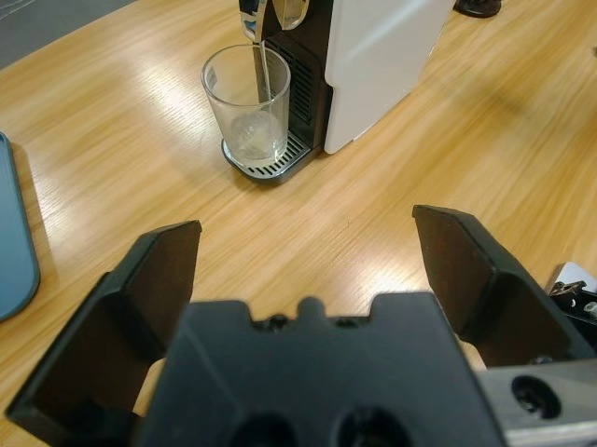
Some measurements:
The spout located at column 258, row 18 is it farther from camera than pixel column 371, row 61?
No
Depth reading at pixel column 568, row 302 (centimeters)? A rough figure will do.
Approximately 25 centimetres
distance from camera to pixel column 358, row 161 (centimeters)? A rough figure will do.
Approximately 34 centimetres
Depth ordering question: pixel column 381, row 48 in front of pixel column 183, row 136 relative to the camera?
Yes
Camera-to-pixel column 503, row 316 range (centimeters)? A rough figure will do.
Approximately 8 centimetres
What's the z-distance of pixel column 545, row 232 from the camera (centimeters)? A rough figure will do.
Approximately 32 centimetres
